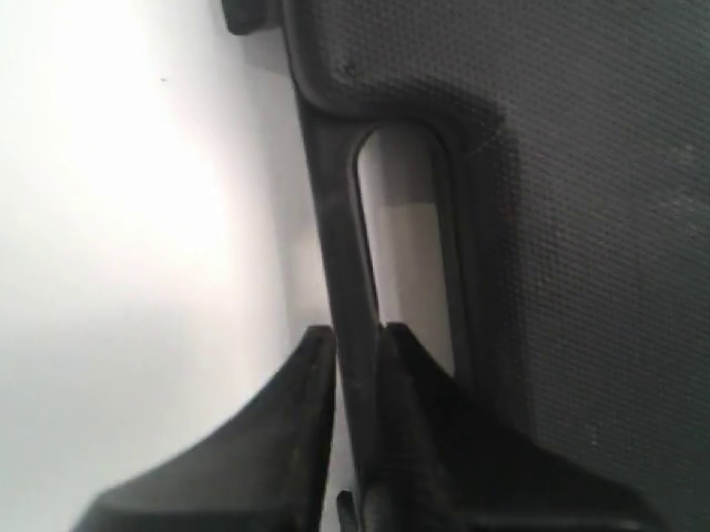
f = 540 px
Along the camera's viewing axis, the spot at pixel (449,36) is 115 millimetres out.
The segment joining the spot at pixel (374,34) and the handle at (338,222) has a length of 46 millimetres.
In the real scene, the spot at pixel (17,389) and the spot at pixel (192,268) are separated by 74 millimetres, point to point.
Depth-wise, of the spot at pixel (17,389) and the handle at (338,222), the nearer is the handle at (338,222).
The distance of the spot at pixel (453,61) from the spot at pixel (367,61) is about 18 millimetres.
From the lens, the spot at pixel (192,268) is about 184 millimetres away.
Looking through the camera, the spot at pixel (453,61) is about 117 millimetres away.
